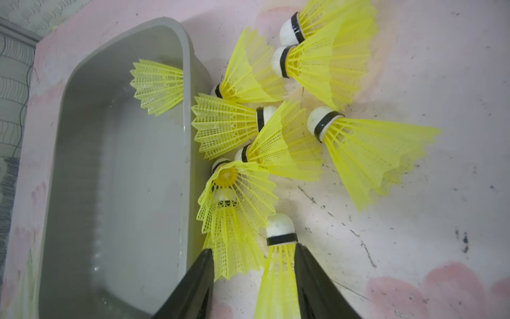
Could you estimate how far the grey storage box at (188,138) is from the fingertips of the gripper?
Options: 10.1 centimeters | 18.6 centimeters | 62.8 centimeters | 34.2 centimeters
10.1 centimeters
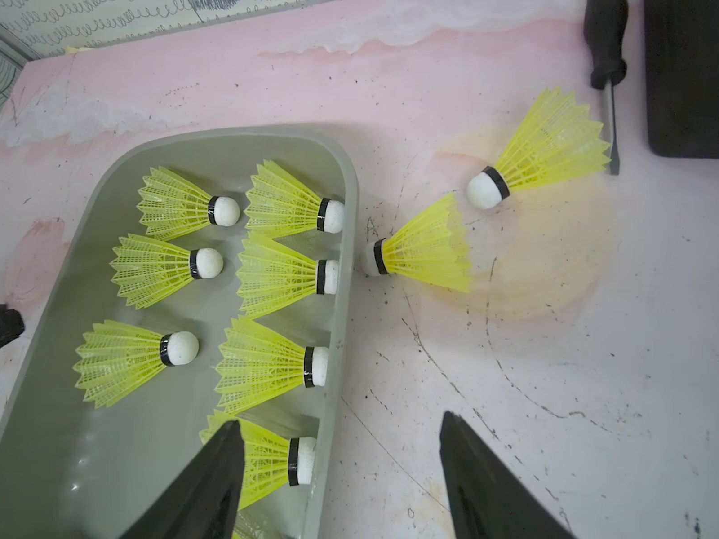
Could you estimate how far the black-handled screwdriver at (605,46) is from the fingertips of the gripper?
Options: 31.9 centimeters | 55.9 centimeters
31.9 centimeters
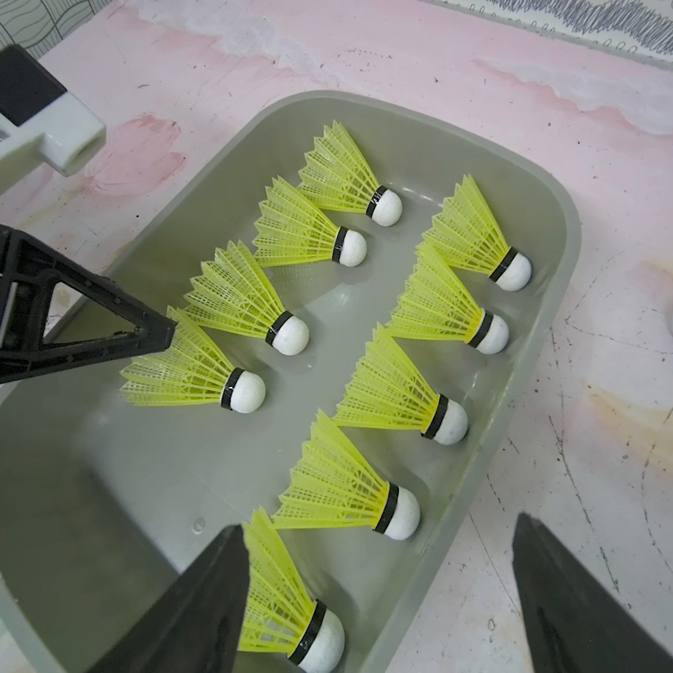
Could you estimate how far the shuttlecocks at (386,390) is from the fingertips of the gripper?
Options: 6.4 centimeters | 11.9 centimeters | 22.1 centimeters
11.9 centimeters
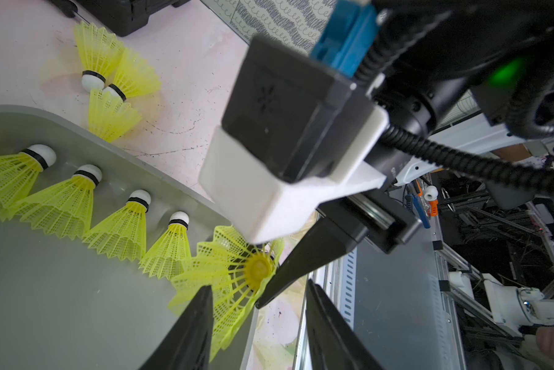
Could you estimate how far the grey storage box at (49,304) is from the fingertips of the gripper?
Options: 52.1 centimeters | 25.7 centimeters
25.7 centimeters
